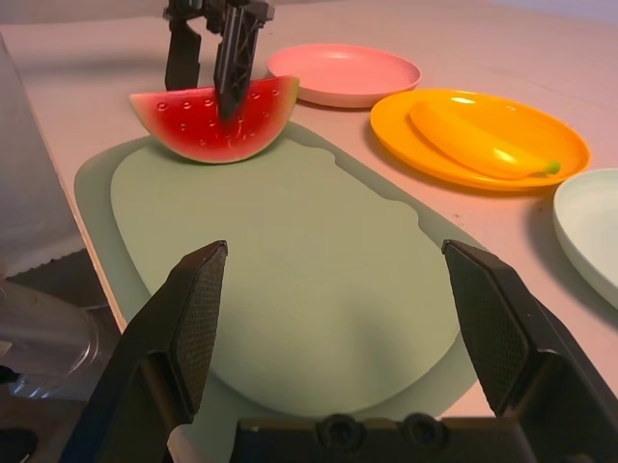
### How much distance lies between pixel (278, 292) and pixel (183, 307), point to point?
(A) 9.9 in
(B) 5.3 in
(B) 5.3 in

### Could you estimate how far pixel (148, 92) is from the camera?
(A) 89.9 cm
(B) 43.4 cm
(B) 43.4 cm

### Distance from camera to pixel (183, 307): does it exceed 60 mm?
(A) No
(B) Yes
(B) Yes

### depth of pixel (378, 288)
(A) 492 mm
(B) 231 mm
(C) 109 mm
(B) 231 mm

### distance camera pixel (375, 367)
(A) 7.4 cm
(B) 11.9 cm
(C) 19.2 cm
(C) 19.2 cm

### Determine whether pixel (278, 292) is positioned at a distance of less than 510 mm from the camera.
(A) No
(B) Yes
(B) Yes

